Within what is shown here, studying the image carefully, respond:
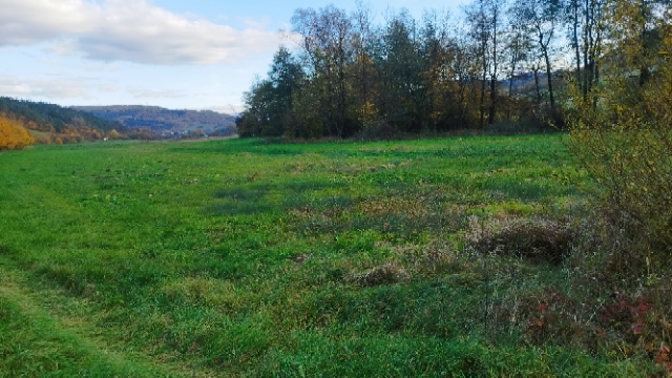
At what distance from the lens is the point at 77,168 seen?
1101 inches

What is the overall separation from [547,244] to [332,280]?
3.55m

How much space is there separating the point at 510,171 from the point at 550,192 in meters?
4.26

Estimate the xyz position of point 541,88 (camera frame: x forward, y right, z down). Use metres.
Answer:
(44.47, 20.21, -9.87)

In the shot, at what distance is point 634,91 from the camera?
19.7ft

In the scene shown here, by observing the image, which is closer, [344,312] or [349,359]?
[349,359]

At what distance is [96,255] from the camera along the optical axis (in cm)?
892

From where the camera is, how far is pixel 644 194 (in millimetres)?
5719

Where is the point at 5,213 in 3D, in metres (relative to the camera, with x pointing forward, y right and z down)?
(13.21, -9.66, 0.72)

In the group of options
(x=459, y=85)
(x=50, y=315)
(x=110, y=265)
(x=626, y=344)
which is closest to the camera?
(x=626, y=344)

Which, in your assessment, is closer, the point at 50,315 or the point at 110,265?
the point at 50,315

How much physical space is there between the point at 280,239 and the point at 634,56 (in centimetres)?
692

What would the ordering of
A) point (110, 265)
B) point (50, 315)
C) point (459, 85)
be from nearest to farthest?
point (50, 315)
point (110, 265)
point (459, 85)

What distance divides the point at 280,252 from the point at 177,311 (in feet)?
9.03

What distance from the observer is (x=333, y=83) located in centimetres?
4850

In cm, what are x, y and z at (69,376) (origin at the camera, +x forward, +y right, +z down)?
(459, -270, 190)

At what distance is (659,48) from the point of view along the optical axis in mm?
5734

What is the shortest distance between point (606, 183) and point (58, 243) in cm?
1068

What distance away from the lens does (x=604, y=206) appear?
6.32 metres

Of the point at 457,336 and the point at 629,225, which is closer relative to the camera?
the point at 457,336

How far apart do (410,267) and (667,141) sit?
3.69m

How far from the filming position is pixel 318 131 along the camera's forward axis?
5200 cm

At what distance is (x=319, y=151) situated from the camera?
33219 mm
